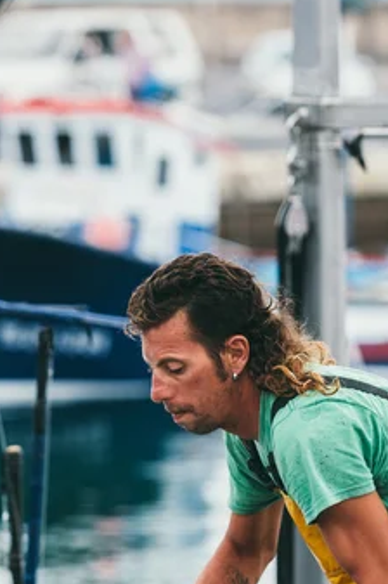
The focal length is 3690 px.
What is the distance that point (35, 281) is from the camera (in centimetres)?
4261

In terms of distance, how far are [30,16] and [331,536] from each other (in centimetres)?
5894

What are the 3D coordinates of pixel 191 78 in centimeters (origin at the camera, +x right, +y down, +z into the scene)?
(-4, -355, 6151)

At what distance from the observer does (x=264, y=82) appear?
6803 centimetres

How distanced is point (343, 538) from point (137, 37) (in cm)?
5259

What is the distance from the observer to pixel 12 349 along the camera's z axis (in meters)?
45.6

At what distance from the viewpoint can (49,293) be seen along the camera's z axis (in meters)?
42.6

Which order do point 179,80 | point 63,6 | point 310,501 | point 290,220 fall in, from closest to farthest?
point 310,501
point 290,220
point 179,80
point 63,6

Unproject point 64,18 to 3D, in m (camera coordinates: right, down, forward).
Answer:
(-2.20, -4.67, 63.07)

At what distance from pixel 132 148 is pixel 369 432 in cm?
4271

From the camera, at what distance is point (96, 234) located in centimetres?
4594

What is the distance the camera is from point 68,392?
46172 millimetres

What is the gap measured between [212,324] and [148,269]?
1426 inches

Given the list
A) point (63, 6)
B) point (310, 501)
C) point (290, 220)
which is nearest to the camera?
point (310, 501)

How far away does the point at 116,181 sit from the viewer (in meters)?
49.9

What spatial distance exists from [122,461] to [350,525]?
1215 inches

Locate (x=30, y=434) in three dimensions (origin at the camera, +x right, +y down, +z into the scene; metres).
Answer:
(-1.81, 1.57, 40.78)

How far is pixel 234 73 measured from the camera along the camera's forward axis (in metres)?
74.6

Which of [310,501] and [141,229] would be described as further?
[141,229]

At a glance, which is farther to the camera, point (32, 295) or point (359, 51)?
point (359, 51)

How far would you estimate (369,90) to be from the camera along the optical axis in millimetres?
64737

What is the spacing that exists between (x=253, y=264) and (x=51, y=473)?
13.6 m

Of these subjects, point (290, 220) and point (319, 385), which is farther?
point (290, 220)
